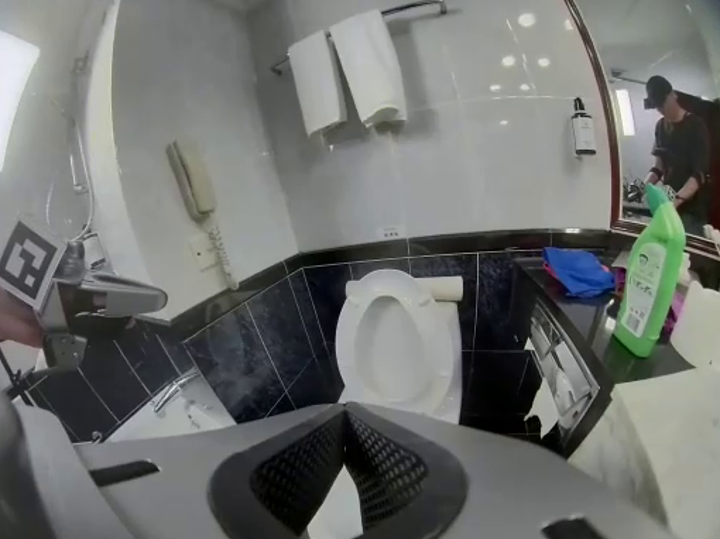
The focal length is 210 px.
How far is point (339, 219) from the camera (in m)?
0.771
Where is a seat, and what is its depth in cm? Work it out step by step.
Position in the image: (400, 332)
Endpoints: (336, 326), (455, 352)
Apparent span = sqrt((455 - 336)^2 + (352 - 326)^2) = 122 px
True span: about 34.9 cm
Depth = focal length * true span / apparent span = 210 * 34.9 / 122 = 60.1 cm
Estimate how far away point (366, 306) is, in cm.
59.7
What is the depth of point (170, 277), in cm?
43.5
